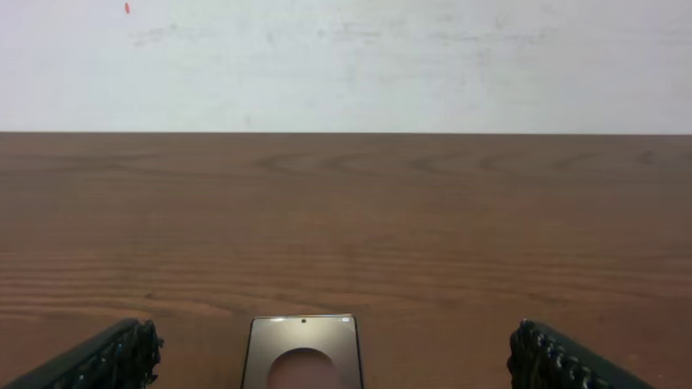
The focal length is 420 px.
the spot at pixel x=642, y=305 depth estimate	0.34 m
the spot at pixel x=90, y=75 distance to camera	0.54 m
camera-to-spot at pixel x=100, y=216 distance	0.41 m
the spot at pixel x=7, y=82 distance from lens	0.53 m
depth order the spot at pixel x=24, y=28 vs the spot at pixel x=51, y=255 - farther	the spot at pixel x=24, y=28
